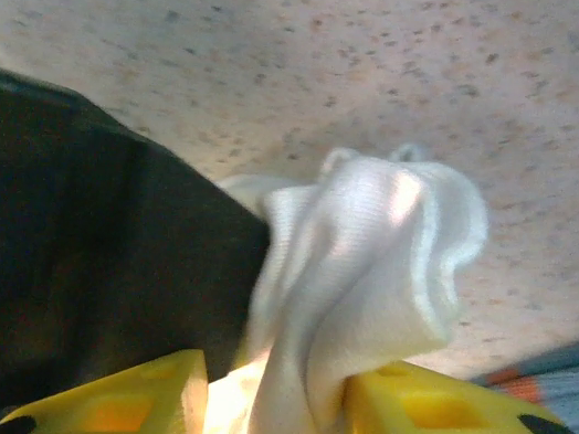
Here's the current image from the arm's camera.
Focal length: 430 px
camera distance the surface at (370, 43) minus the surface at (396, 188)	0.047 m
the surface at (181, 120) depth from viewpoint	0.142 m
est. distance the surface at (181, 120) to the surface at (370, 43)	0.066 m
